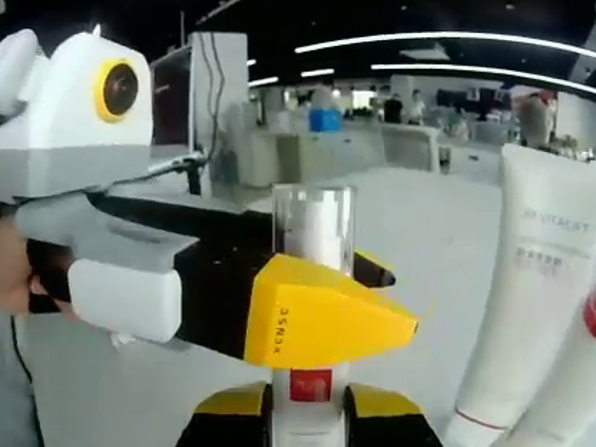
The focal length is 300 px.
The camera's distance to the point at (490, 151) comes out to 202 cm.
The camera's distance to the point at (282, 145) comes out to 363 cm.
The camera's distance to the point at (239, 132) comes out to 380 cm.
